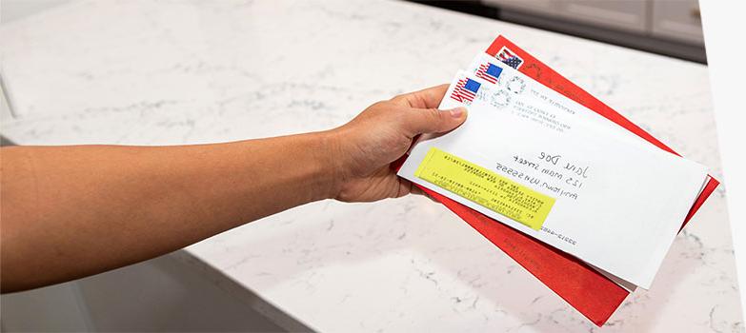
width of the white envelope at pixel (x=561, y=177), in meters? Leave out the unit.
0.12
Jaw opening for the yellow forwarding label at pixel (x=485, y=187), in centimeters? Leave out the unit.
3
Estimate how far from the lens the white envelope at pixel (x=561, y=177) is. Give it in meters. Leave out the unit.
1.19
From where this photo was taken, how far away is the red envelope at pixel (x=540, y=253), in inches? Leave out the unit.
47
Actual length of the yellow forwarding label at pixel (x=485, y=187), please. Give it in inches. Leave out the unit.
5
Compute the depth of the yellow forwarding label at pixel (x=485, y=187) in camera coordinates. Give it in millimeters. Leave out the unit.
1205
